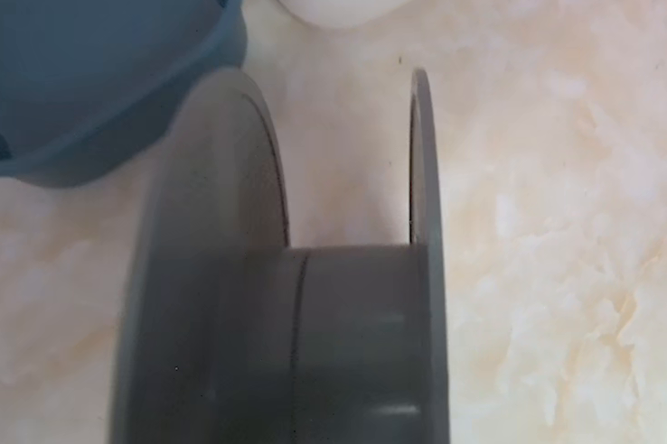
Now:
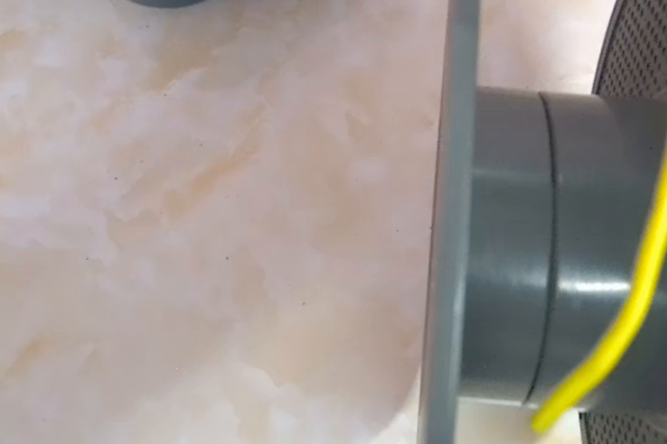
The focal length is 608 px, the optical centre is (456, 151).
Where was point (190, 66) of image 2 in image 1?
[79, 238]
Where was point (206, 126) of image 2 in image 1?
[89, 295]
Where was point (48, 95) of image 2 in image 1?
out of view
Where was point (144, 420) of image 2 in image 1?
out of view
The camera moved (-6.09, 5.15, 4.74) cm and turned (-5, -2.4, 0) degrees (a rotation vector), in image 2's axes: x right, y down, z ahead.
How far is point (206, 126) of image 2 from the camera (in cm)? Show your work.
Match in image 1: (89, 295)
Lens distortion: small, but non-square pixels can throw off triangulation
Estimated depth: about 27.7 cm
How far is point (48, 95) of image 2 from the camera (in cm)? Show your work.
Match in image 1: out of view, so can't triangulate
Estimated depth: about 27.7 cm
